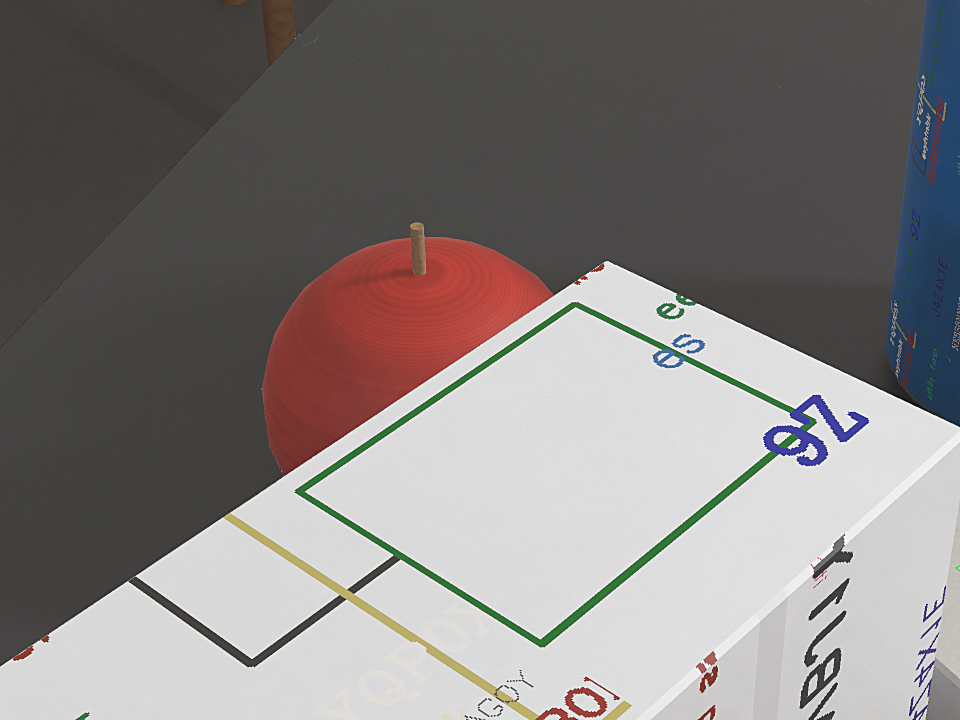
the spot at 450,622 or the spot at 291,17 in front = spot at 450,622
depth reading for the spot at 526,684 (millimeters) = 223
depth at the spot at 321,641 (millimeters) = 230
